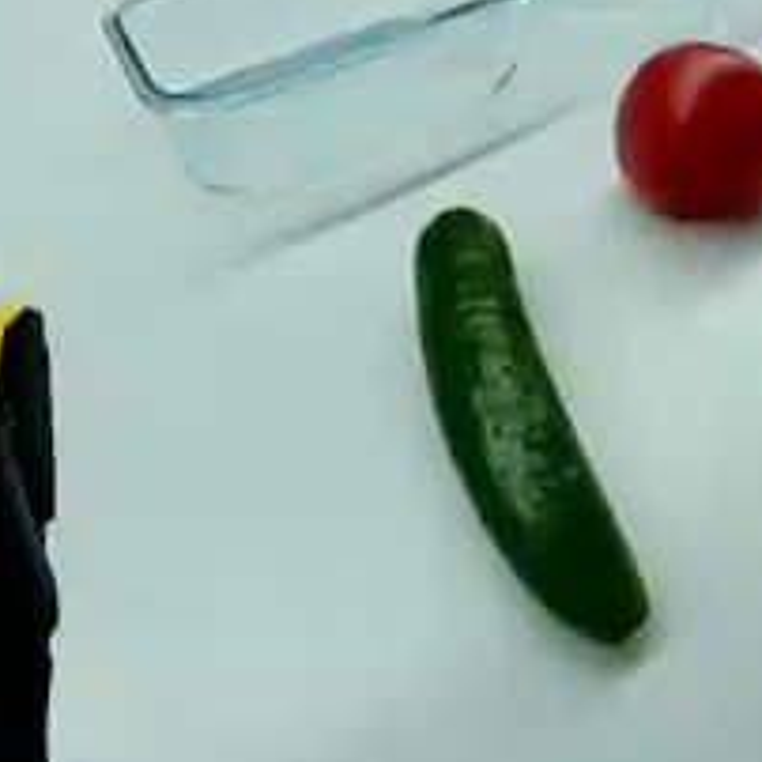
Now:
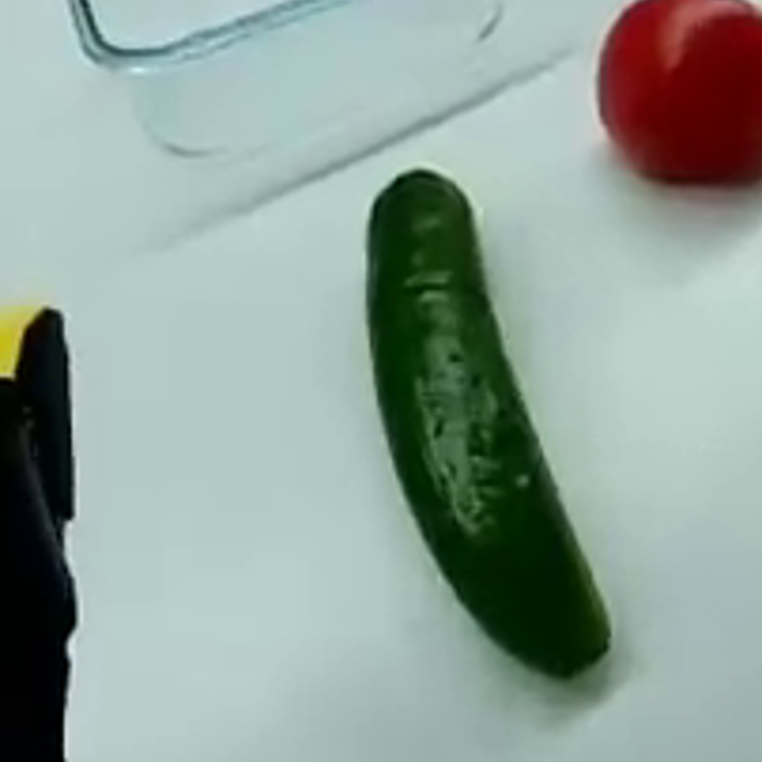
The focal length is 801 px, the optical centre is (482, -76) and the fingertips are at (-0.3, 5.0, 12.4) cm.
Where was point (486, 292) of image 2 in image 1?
[526, 316]
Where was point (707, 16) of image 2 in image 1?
[714, 71]
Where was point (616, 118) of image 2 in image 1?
[632, 163]
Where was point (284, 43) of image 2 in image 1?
[320, 91]
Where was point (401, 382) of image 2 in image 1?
[459, 392]
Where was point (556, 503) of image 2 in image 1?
[599, 494]
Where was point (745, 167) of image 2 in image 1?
[746, 207]
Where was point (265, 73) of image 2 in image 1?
[298, 118]
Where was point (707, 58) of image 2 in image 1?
[715, 109]
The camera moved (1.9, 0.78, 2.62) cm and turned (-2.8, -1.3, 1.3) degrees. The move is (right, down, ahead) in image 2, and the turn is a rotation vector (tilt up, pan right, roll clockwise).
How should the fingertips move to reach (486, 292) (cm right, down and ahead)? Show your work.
In image 1: (526, 316)
Lens distortion: too large to triangulate
Depth by eye ≈ 19.3 cm
Right of the camera ≈ 0.1 cm
Down from the camera ≈ 9.6 cm
From the fingertips = (right, down, depth) − fingertips = (0.1, 9.6, 19.3) − (-0.3, 5.0, 12.4) = (0.4, 4.6, 6.9) cm
If I closed now, would that point be between the fingertips? no
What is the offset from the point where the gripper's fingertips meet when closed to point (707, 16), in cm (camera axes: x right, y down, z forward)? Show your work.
In image 1: (714, 71)
Lens distortion: too large to triangulate
Depth by eye ≈ 24.9 cm
Right of the camera ≈ 7.2 cm
Down from the camera ≈ 3.0 cm
From the fingertips = (right, down, depth) − fingertips = (7.2, 3.0, 24.9) − (-0.3, 5.0, 12.4) = (7.5, -2.0, 12.5) cm
If I closed now, would that point be between the fingertips? no
